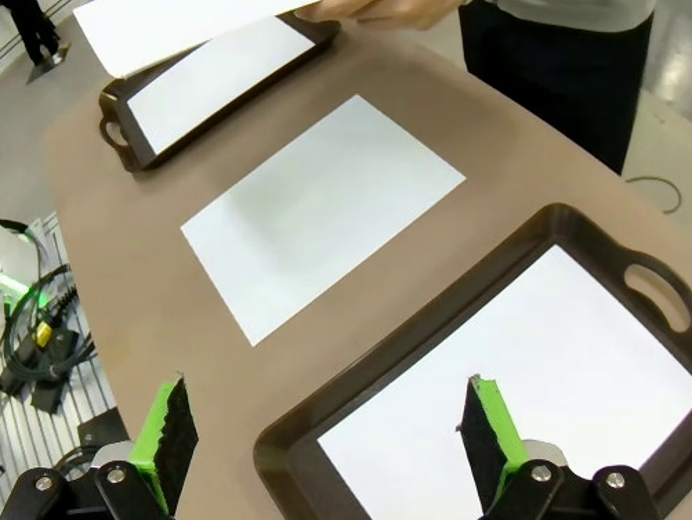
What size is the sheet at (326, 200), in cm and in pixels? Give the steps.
Real span ≈ 29.6 cm
Endpoints: (216, 287), (411, 135)
Span in the image = sqrt((411 - 216)^2 + (287 - 135)^2) = 247 px
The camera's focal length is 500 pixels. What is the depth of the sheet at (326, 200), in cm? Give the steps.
Depth = focal length * real span / span in the image = 500 * 29.6 / 247 = 59.9 cm
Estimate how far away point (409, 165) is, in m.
0.572
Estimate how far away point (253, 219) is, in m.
0.603
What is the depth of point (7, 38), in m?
3.506
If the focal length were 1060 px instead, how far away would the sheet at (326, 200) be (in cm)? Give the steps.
Depth = focal length * real span / span in the image = 1060 * 29.6 / 247 = 127.0 cm
